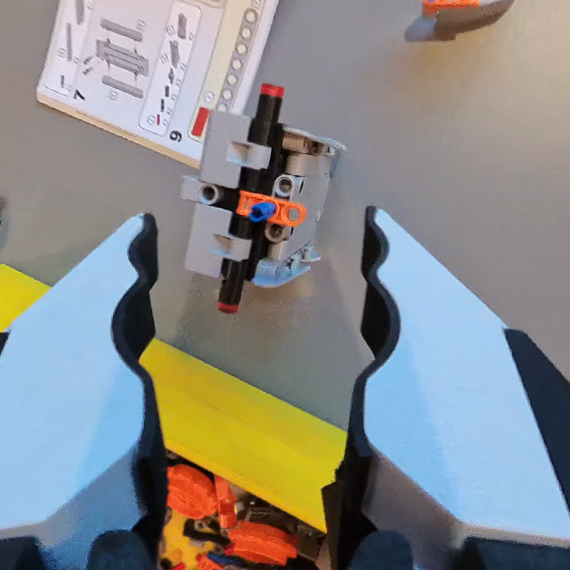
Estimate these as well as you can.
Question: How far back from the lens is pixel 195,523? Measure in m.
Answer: 0.324

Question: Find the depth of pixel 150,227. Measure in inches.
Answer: 5.0

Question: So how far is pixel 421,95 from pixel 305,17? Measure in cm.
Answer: 7.2

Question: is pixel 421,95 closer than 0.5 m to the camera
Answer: yes

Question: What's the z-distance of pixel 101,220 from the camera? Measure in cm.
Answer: 31.1

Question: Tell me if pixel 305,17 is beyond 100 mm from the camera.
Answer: yes

